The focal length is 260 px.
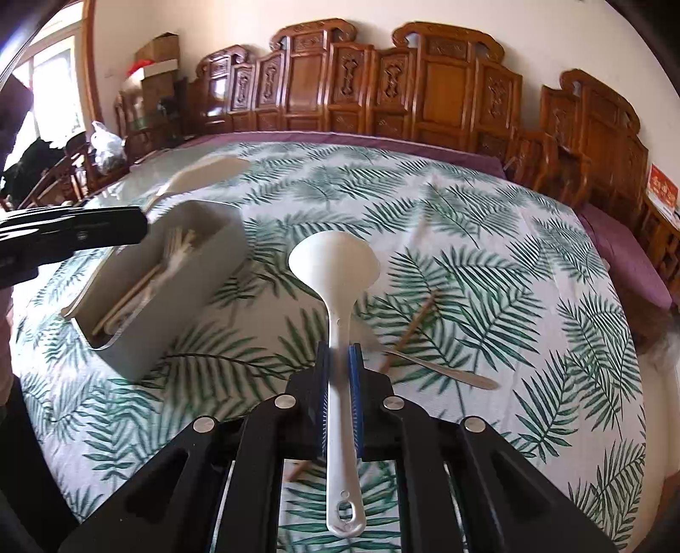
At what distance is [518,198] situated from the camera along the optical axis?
0.408 metres

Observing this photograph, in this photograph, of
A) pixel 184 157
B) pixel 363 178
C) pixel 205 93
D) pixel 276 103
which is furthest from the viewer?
pixel 205 93

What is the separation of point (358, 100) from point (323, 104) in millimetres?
190

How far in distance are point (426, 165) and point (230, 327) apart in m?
0.487

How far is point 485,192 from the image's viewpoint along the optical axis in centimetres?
41.2

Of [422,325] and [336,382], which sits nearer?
[336,382]

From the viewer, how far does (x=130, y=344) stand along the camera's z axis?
155 mm

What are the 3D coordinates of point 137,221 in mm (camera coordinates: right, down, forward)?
(-106, -35, 105)

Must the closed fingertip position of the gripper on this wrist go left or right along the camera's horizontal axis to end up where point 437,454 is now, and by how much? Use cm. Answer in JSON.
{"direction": "right", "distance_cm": 2.6}

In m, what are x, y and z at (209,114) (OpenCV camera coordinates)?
(-0.893, -1.196, 1.364)

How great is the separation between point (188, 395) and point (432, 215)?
35.5 centimetres

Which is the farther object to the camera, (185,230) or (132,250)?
(185,230)

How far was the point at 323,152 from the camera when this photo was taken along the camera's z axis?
0.540 m

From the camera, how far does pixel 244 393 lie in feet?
0.576

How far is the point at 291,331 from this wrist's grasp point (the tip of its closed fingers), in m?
0.095

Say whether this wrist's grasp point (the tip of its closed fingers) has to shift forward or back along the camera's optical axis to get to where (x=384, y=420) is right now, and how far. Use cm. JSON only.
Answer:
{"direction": "back", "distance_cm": 5.3}

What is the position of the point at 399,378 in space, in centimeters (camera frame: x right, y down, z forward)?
(4.6, 6.8, 18.3)

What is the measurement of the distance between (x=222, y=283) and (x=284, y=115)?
4.425 ft

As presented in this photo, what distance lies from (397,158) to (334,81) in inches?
35.72

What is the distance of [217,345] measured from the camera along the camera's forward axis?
20.4cm

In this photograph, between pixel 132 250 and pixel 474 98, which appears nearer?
pixel 132 250

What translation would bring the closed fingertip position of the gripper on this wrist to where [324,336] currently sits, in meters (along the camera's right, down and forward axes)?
(-0.013, 0.004, 0.082)

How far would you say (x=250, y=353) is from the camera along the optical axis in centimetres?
20.0

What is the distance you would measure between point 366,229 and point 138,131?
1897 mm

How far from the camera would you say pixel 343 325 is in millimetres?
127

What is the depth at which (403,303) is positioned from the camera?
233mm

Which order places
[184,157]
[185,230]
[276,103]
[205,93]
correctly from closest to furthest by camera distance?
[185,230], [184,157], [276,103], [205,93]
